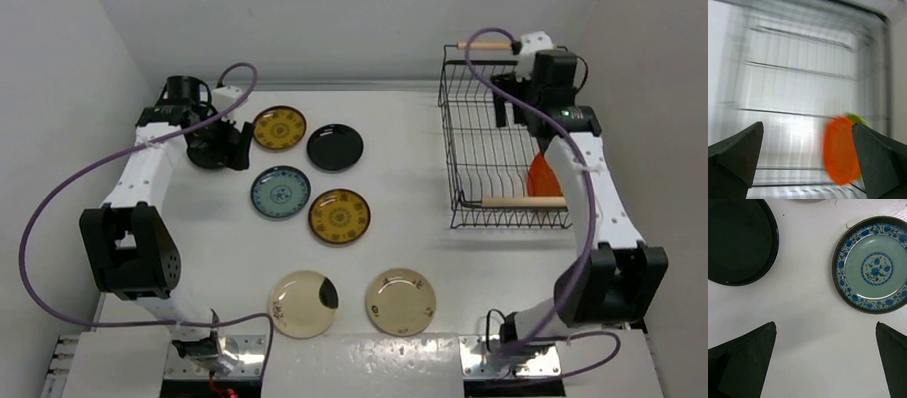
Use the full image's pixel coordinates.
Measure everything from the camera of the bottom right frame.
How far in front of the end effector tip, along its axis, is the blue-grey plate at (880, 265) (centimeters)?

That'd be 14.8 centimeters.

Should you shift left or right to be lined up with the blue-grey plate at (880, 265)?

right

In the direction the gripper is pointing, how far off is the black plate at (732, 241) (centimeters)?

16.1 centimeters along the approach axis.

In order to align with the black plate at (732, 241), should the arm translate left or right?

The answer is left.

